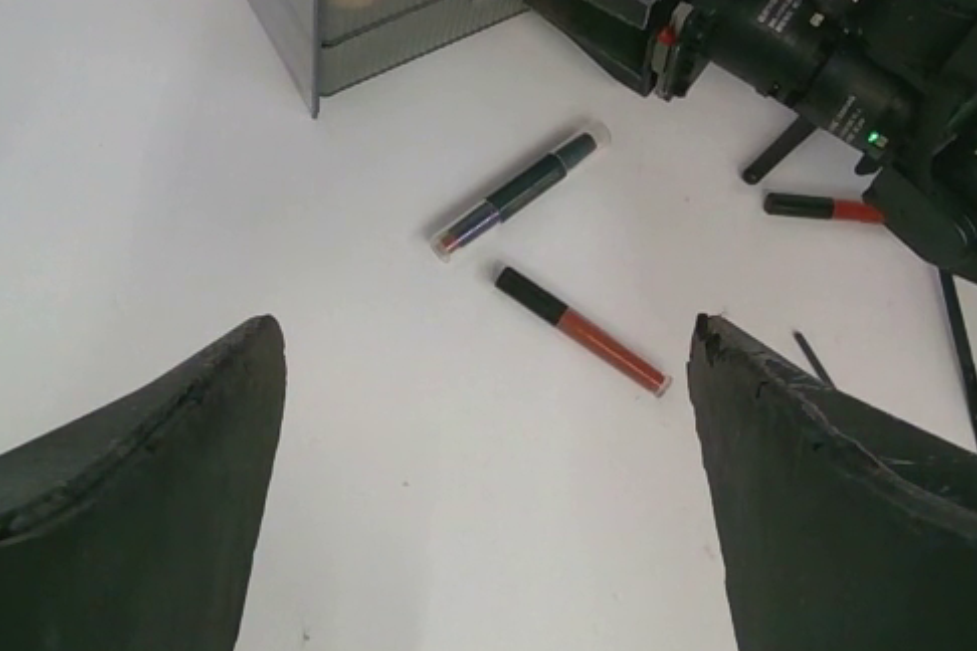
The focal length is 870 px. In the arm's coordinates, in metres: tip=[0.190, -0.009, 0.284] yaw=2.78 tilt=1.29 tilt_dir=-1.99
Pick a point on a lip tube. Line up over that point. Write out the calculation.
Lip tube: at (583, 328)
Where the gripper would land: (376, 498)
Offset right in the image ~ 0.101 m
Offset up in the image ~ 0.084 m
Image right, in the arm's axes = (cos(yaw), sin(yaw)) = (cos(2.78), sin(2.78)) = (-0.935, 0.354)
Image up, in the arm's axes = (-sin(yaw), cos(yaw)) = (-0.354, -0.935)
Move = offset right * image right + offset up * image up = 0.101 * (-0.935, 0.354) + 0.084 * (-0.354, -0.935) = (-0.124, -0.043) m
New position = tip + move = (0.190, -0.009) + (-0.124, -0.043) = (0.066, -0.052) m
Length of the move = sqrt((-0.124)**2 + (-0.043)**2) = 0.131 m
Lined up already (within 0.02 m)? 0.131 >= 0.02, so no
